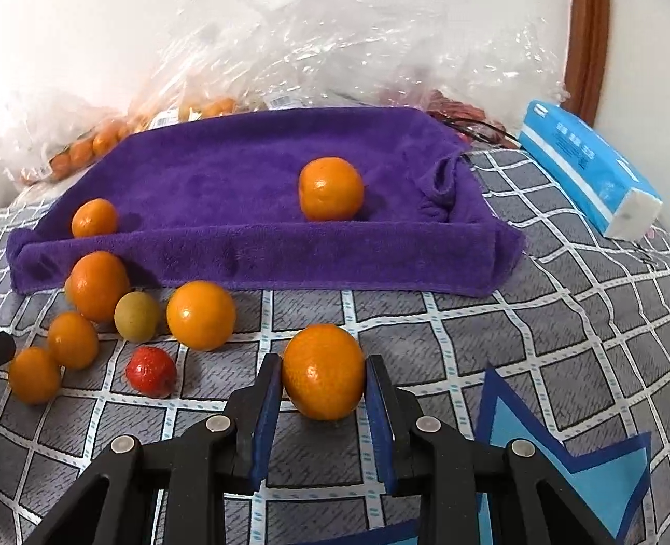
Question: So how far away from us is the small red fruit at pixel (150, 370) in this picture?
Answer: 4.5 inches

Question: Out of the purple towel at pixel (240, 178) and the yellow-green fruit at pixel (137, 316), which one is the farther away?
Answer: The purple towel

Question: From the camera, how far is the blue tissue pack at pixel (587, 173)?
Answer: 7.9 inches

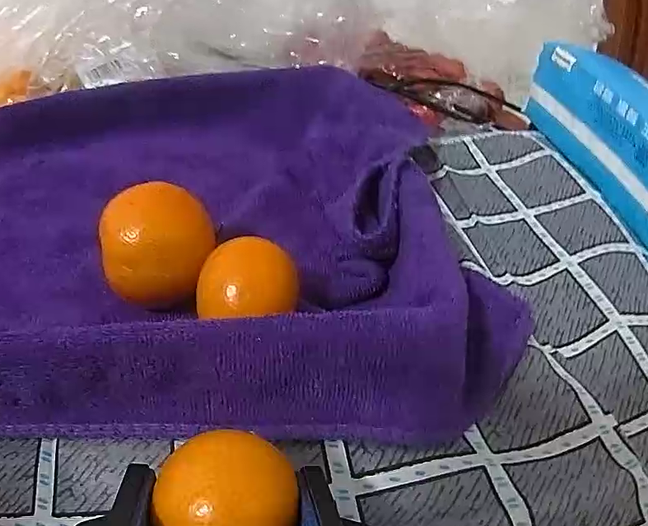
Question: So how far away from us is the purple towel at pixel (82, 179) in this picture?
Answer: 9.5 inches

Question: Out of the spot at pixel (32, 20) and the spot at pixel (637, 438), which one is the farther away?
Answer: The spot at pixel (32, 20)

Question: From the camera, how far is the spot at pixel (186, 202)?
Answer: 6.3 inches

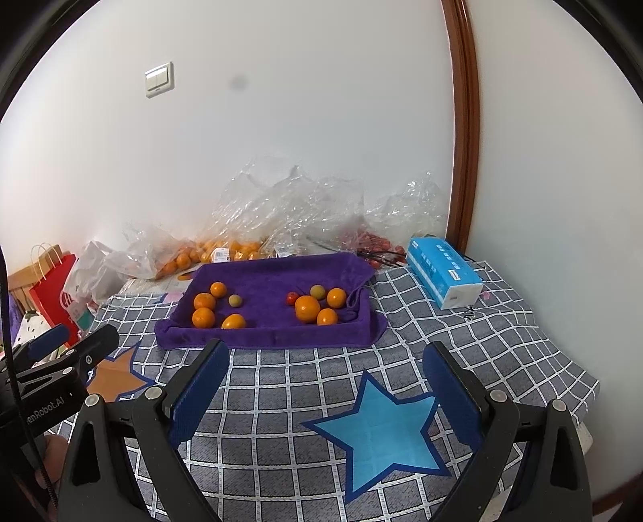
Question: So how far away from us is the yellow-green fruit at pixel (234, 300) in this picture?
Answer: 16.7 inches

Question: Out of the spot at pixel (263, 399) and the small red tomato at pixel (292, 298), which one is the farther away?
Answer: The small red tomato at pixel (292, 298)

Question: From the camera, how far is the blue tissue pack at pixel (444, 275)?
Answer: 14.9 inches

